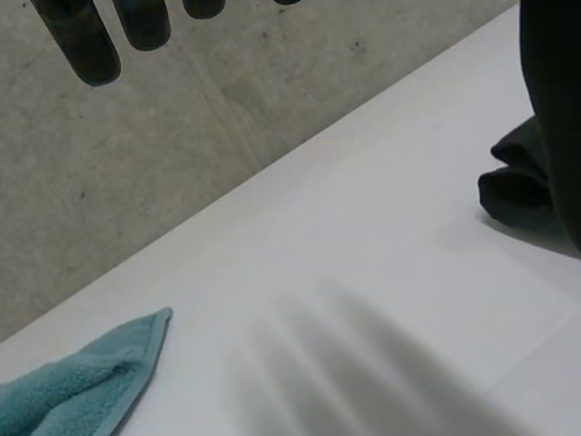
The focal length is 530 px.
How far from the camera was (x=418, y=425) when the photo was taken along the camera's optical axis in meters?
0.218

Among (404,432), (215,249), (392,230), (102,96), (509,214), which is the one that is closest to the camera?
(404,432)

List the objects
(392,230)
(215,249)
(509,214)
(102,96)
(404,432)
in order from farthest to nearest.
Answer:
(102,96), (215,249), (392,230), (509,214), (404,432)

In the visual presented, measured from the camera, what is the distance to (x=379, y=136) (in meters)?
0.577

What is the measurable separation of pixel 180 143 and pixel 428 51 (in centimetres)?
39.2

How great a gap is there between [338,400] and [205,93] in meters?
0.520

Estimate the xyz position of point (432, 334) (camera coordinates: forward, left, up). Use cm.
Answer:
(26.0, -7.0, -5.7)

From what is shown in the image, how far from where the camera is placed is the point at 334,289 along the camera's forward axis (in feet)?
1.129

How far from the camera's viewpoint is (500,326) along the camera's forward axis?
0.240 meters

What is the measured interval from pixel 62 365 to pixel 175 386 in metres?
0.070

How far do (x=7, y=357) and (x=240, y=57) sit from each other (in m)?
0.457

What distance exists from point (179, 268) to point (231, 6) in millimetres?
354

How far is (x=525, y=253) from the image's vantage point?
275mm

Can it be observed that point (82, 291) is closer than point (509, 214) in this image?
No

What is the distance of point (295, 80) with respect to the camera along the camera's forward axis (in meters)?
0.725

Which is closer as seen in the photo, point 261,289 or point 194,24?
point 261,289

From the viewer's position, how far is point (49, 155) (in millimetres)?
646

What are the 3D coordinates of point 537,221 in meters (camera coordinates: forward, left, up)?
(0.292, -0.138, -0.002)

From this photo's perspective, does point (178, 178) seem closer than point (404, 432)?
No

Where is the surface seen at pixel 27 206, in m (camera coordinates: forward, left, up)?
(0.651, 0.321, 0.014)

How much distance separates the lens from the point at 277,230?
0.489 metres

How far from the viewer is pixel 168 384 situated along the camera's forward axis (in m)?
0.351

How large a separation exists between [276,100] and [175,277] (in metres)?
0.309
